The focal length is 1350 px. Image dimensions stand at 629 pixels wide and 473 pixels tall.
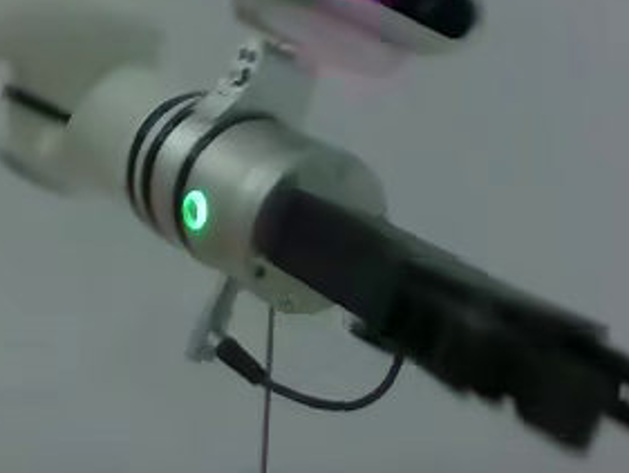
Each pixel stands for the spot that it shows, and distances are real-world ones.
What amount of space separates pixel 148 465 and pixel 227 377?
0.074m

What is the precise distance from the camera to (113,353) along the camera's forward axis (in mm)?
808

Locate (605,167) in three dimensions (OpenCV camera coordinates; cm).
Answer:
(17.3, -4.1, 83.1)

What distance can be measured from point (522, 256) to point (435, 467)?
143mm

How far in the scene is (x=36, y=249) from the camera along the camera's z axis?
789 millimetres

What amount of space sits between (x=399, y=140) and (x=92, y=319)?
21.0 cm

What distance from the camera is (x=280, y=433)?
0.832m

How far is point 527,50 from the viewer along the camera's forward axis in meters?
0.805

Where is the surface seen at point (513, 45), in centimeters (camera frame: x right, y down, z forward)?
(11.5, -11.0, 80.4)

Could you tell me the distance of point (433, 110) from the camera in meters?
0.801

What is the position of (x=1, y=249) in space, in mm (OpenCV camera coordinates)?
(-184, 8, 786)

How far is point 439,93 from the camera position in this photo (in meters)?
0.800

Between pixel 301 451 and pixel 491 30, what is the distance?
0.909 ft

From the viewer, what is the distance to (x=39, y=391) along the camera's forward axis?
2.647ft

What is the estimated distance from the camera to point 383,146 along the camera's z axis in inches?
31.46

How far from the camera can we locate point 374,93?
79.1 centimetres
